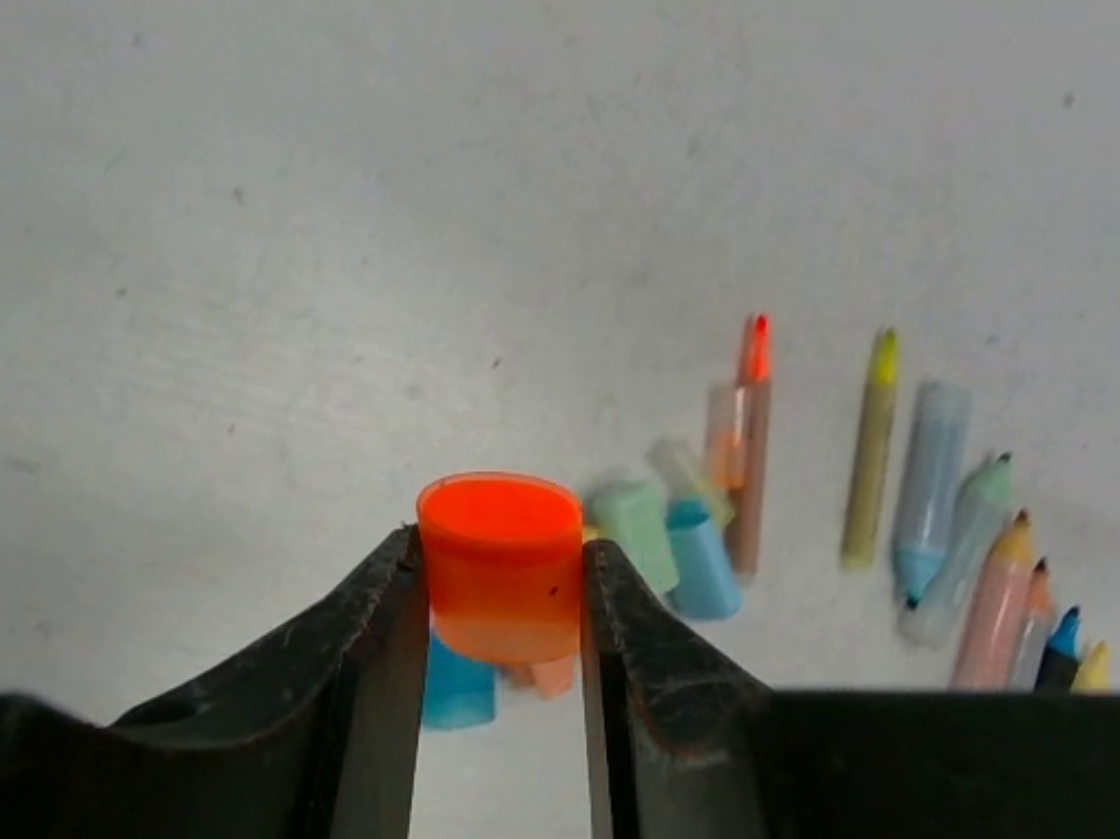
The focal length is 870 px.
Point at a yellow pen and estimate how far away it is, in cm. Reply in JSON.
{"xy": [882, 377], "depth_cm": 37.4}
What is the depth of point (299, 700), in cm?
7.7
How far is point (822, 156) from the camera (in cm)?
36.1
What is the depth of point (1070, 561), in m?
0.457
